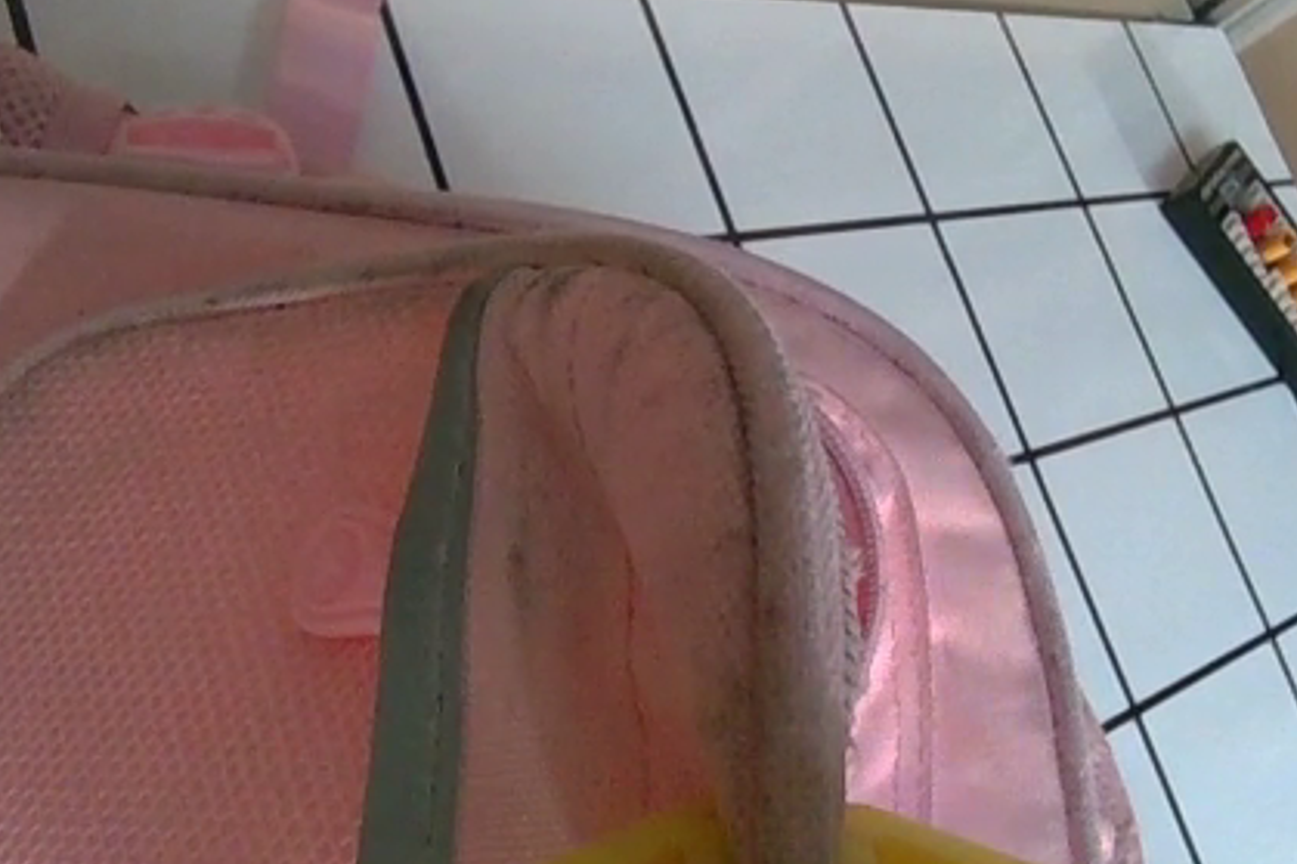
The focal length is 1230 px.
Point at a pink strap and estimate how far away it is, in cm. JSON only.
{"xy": [329, 35], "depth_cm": 35.5}
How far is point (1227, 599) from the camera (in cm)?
50.0
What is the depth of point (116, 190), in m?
0.23
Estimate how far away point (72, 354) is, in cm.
20.8
